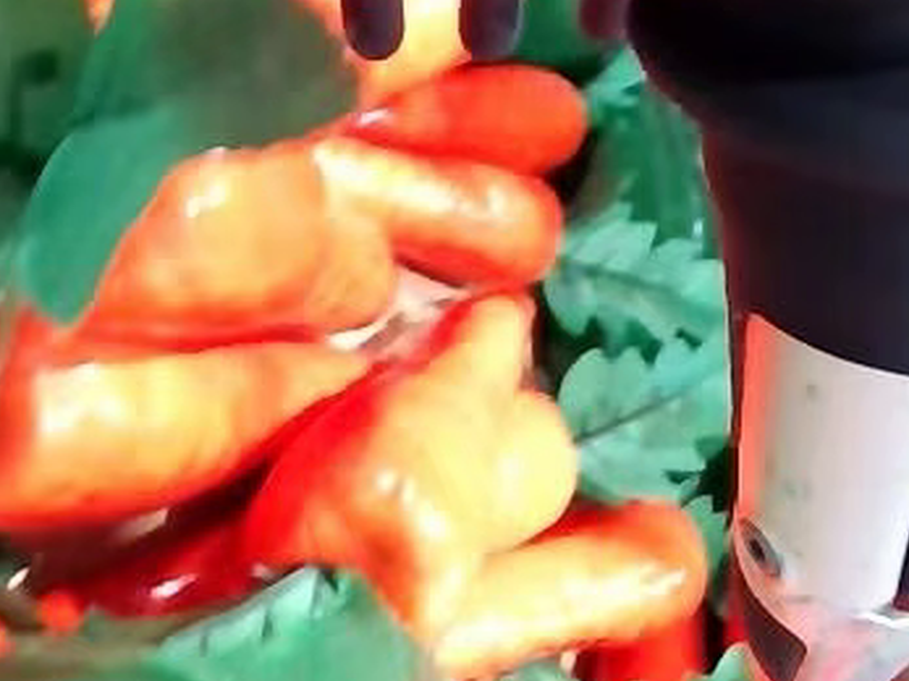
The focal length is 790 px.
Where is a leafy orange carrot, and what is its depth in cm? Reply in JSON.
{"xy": [472, 223], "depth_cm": 25.6}
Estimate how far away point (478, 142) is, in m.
0.28
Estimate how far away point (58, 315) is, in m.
0.12
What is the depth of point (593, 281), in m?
0.30
